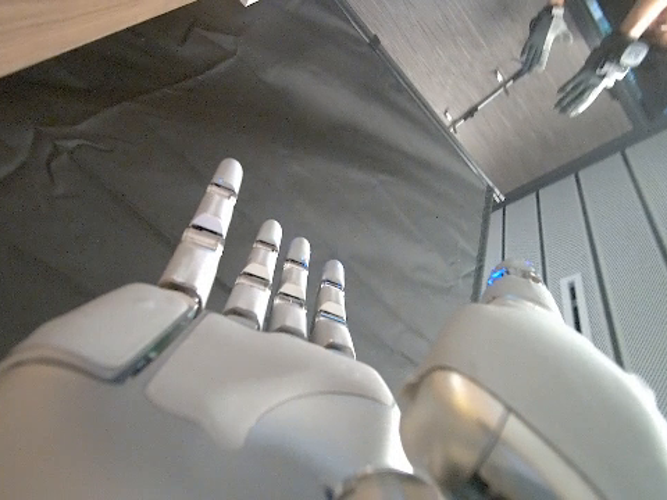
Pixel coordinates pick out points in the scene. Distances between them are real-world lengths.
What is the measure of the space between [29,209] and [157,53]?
26.8 centimetres

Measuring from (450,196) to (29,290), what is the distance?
29.86 inches

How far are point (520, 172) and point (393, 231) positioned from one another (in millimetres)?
2514

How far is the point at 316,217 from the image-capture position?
1.633 feet

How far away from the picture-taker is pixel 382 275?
0.551 m

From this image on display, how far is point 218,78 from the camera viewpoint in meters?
0.471

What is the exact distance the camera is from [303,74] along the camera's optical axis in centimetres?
59.5

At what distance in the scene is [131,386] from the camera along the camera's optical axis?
4.9 cm

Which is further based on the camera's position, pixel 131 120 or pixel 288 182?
pixel 288 182

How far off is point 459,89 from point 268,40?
1.979 metres

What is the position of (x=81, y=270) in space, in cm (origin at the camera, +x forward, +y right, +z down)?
(28.4, -24.9, 1.8)

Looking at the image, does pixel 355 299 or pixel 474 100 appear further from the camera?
pixel 474 100

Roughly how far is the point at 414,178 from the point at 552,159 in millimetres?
2418

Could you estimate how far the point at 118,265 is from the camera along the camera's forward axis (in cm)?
30.5

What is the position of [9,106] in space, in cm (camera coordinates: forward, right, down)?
(29.0, -32.7, -13.4)

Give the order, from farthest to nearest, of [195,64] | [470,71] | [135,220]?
[470,71]
[195,64]
[135,220]

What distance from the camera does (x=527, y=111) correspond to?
2297 millimetres

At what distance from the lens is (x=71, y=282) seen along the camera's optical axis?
276mm

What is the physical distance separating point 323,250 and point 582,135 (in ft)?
8.917

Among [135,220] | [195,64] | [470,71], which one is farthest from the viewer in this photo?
[470,71]

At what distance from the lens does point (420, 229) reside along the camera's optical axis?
652 millimetres

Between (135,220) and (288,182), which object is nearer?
(135,220)

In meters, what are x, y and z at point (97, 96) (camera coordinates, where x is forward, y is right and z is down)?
(0.349, -0.279, -0.167)
